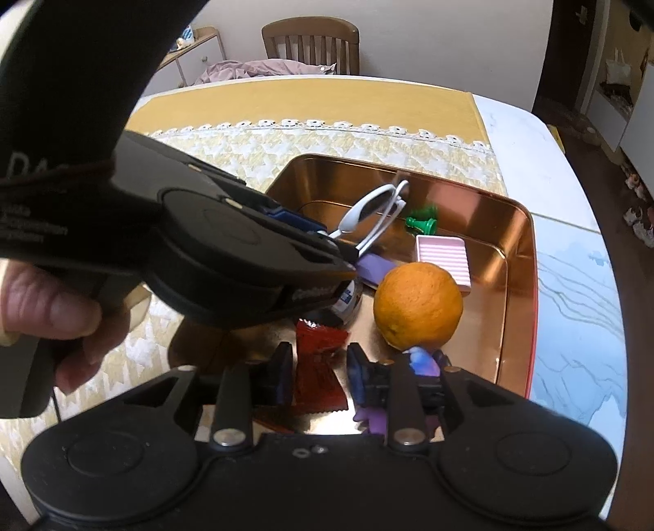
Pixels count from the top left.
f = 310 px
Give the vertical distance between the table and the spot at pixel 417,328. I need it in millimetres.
52 millimetres.
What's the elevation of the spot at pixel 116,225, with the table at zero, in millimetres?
161 millimetres.
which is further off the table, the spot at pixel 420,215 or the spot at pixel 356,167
The spot at pixel 356,167.
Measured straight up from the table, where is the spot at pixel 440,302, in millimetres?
58 millimetres.
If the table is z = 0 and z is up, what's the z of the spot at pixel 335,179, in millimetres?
41 millimetres.
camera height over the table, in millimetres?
198 millimetres.
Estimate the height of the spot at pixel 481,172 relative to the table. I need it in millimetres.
0 millimetres.
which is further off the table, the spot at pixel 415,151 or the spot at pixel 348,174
The spot at pixel 348,174.
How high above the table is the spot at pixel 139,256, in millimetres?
150 millimetres.
